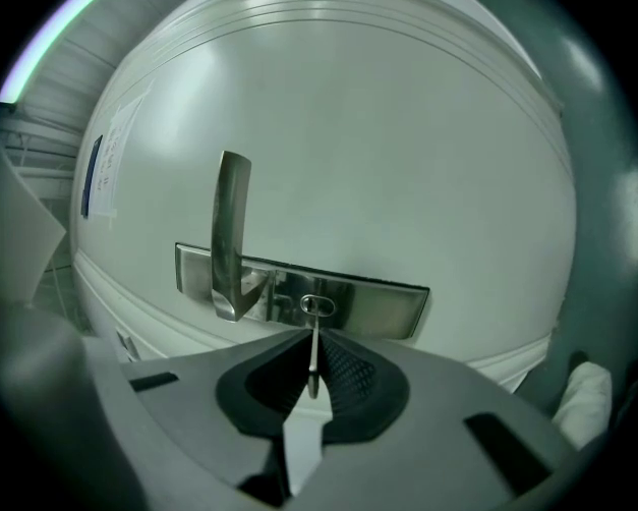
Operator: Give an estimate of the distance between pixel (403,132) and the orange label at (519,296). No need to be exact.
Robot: I don't see an orange label.
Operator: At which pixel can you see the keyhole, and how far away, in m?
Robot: (316,304), 0.16 meters
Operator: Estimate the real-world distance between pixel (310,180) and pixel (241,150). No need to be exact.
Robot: 0.09 meters
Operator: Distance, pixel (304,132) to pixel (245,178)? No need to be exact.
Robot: 0.09 meters
